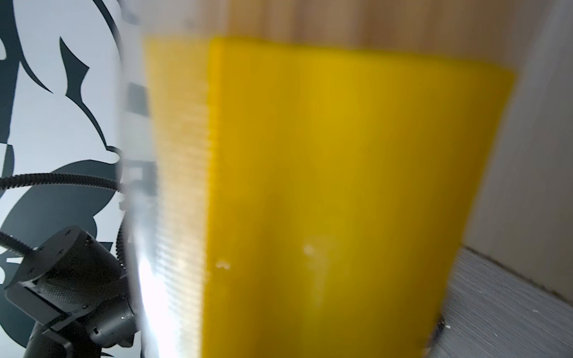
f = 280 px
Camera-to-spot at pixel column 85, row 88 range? 0.525 metres.
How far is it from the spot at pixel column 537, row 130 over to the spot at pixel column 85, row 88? 0.703 metres.
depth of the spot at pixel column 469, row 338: 0.405 metres.
